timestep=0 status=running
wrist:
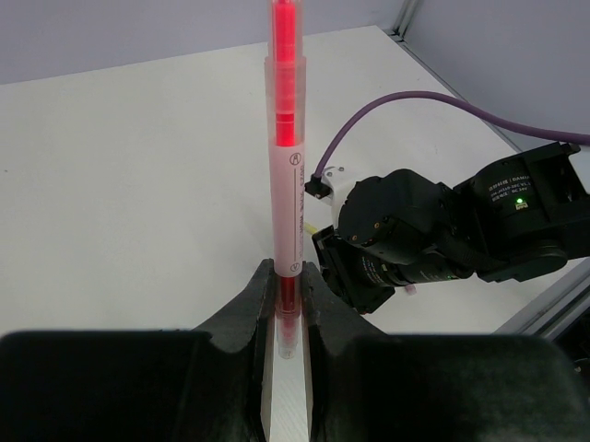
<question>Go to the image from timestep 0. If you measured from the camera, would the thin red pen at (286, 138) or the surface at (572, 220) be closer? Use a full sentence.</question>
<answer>Depth-wise, of the thin red pen at (286, 138) and the surface at (572, 220), the nearer is the thin red pen at (286, 138).</answer>
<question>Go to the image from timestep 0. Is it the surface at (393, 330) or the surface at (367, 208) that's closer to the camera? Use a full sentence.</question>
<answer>Looking at the surface at (393, 330) and the surface at (367, 208), what sits nearer the lens is the surface at (367, 208).</answer>
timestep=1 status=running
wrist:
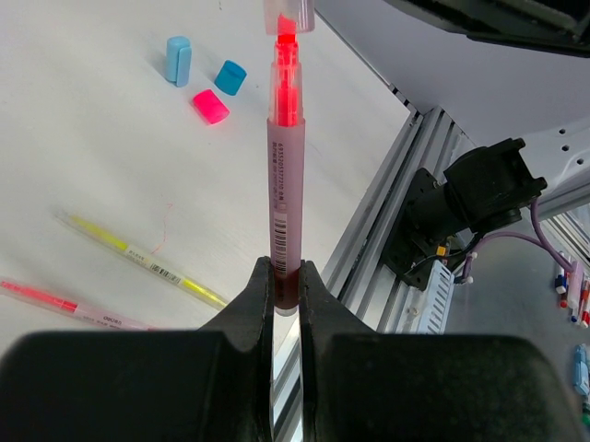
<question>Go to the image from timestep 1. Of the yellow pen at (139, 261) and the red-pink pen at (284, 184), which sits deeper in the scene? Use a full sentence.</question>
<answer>Of the yellow pen at (139, 261) and the red-pink pen at (284, 184), the one farther from the camera is the yellow pen.</answer>
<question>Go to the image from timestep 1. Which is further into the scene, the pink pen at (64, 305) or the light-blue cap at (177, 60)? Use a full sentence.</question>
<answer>Between the pink pen at (64, 305) and the light-blue cap at (177, 60), the one lying at greater depth is the light-blue cap.</answer>
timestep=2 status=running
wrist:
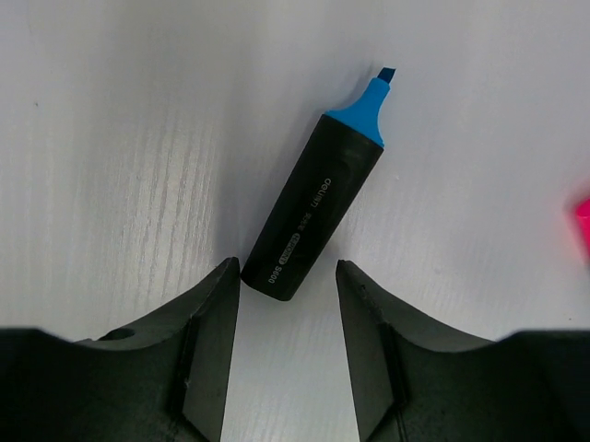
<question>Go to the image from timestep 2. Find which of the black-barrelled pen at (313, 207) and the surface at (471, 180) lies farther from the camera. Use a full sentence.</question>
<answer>As for the black-barrelled pen at (313, 207) and the surface at (471, 180), the farther away is the surface at (471, 180).</answer>
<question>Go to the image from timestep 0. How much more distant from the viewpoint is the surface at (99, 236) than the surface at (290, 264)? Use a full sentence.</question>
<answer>The surface at (99, 236) is farther from the camera than the surface at (290, 264) by 13.5 inches.</answer>
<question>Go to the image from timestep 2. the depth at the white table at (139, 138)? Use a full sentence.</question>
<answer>The white table at (139, 138) lies at roughly 5.4 inches from the camera.</answer>
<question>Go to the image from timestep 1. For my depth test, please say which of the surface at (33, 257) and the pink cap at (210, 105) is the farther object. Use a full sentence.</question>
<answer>Comparing the pink cap at (210, 105) and the surface at (33, 257), the more distant object is the pink cap at (210, 105).</answer>
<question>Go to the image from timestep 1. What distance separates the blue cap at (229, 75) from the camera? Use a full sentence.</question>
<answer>The camera's distance to the blue cap at (229, 75) comes out to 15.0 inches.</answer>
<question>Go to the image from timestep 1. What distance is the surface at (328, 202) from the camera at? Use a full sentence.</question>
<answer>The estimated depth of the surface at (328, 202) from the camera is 16.4 inches.</answer>
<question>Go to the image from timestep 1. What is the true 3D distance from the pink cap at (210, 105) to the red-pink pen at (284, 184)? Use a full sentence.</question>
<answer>Between the pink cap at (210, 105) and the red-pink pen at (284, 184), the distance is 11.3 inches.</answer>
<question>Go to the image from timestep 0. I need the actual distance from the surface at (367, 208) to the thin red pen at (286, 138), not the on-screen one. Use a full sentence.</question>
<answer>The estimated distance from the thin red pen at (286, 138) to the surface at (367, 208) is 7.3 inches.</answer>
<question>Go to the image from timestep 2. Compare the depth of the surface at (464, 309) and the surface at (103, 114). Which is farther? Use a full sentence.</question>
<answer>Ranking the surface at (464, 309) and the surface at (103, 114) by depth, the farther comes out as the surface at (464, 309).</answer>
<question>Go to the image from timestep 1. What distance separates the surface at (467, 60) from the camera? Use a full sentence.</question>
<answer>The distance from the camera to the surface at (467, 60) is 24.3 inches.</answer>
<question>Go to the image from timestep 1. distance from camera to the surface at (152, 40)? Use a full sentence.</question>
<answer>The surface at (152, 40) lies at roughly 14.7 inches from the camera.</answer>
